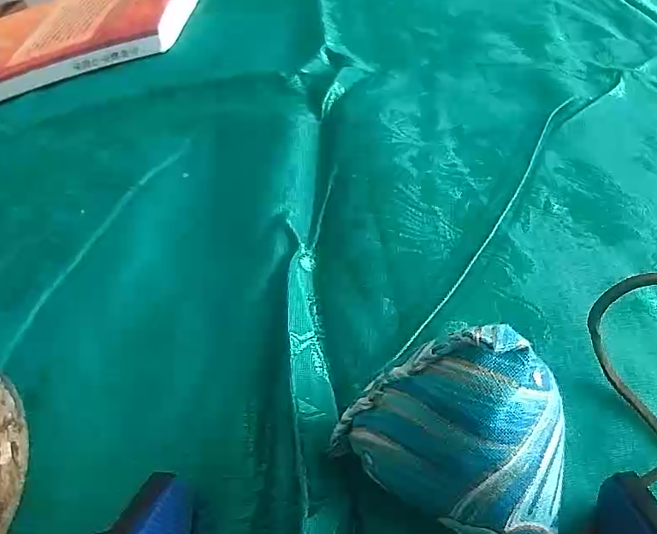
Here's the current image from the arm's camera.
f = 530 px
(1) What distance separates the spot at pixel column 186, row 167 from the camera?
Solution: 207 millimetres
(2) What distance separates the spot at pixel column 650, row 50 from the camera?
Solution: 270 millimetres
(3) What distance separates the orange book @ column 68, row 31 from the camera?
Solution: 324 millimetres
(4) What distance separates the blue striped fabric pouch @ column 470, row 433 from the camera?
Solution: 85 millimetres
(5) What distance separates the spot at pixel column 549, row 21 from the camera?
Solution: 300 millimetres
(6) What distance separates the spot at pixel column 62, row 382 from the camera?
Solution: 139 millimetres
